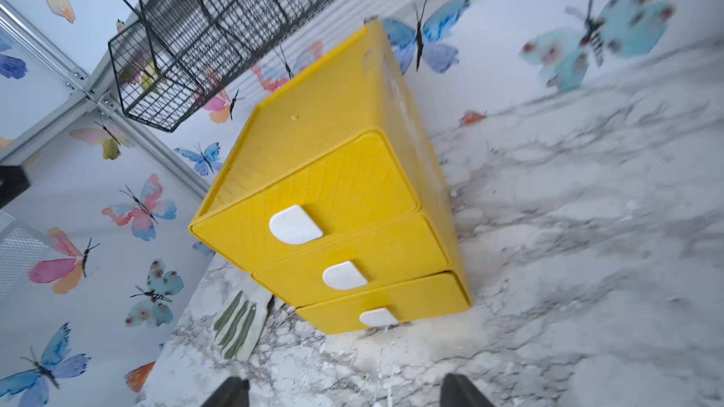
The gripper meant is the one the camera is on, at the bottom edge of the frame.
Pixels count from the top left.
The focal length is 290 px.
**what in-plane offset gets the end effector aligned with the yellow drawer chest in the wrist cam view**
The offset is 0.4 inches left and 0.1 inches up.

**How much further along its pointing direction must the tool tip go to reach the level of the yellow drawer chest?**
About 5.4 inches, forward only.

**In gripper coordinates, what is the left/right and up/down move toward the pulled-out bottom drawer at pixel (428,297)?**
The sideways and vertical offset from the gripper's axis to the pulled-out bottom drawer at pixel (428,297) is 3.5 inches right and 3.8 inches down.

